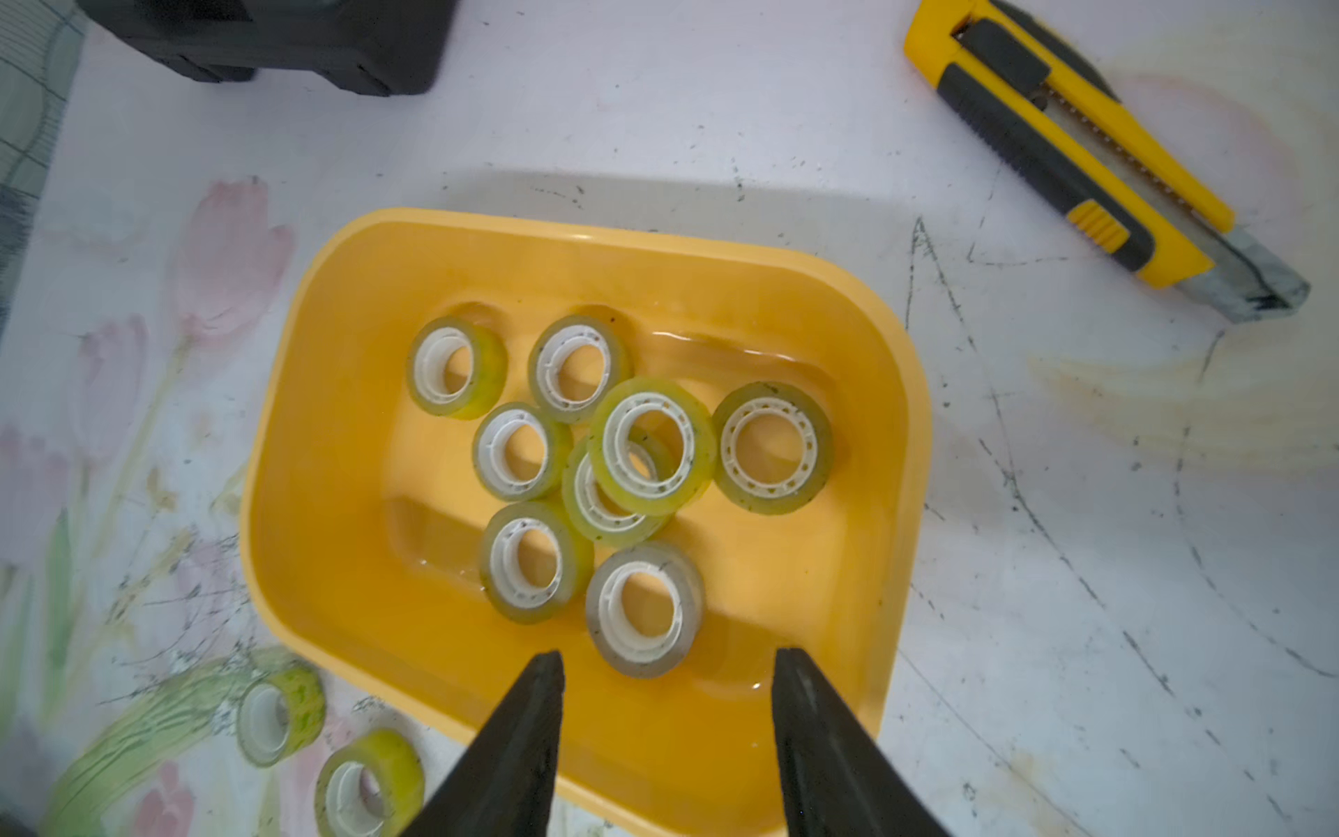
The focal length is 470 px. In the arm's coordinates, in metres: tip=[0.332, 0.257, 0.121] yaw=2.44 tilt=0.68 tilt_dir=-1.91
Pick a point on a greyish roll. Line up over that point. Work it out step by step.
Greyish roll: pixel (646, 609)
Where the gripper would land: (734, 585)
Offset right in the picture: about -0.039 m
Offset up in the picture: about -0.011 m
Picture right, in the arm's axes = (cos(yaw), sin(yaw)) = (cos(2.44), sin(2.44)) = (-0.764, 0.645)
Picture up, in the arm's axes = (-sin(yaw), cos(yaw)) = (-0.645, -0.764)
Move = offset right * picture right + offset up * picture up = -0.039 * (-0.764, 0.645) + (-0.011) * (-0.645, -0.764) = (0.037, -0.017) m
New position = tip + move = (0.332, 0.257) + (0.037, -0.017) = (0.369, 0.240) m
Distance to move = sqrt(0.037^2 + (-0.017)^2) = 0.041 m
Lined up before the move (within 0.02 m)? 0.041 >= 0.02, so no
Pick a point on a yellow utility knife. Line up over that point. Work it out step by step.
Yellow utility knife: pixel (1086, 159)
Where the gripper would land: (734, 585)
Offset right in the picture: about 0.126 m
Offset up in the picture: about 0.142 m
Picture right, in the arm's axes = (cos(yaw), sin(yaw)) = (cos(2.44), sin(2.44)) = (-0.764, 0.645)
Picture up, in the arm's axes = (-sin(yaw), cos(yaw)) = (-0.645, -0.764)
Move = offset right * picture right + offset up * picture up = 0.126 * (-0.764, 0.645) + 0.142 * (-0.645, -0.764) = (-0.188, -0.027) m
New position = tip + move = (0.332, 0.257) + (-0.188, -0.027) = (0.144, 0.230) m
Distance to move = sqrt((-0.188)^2 + (-0.027)^2) = 0.190 m
Lined up before the move (within 0.02 m)? 0.190 >= 0.02, so no
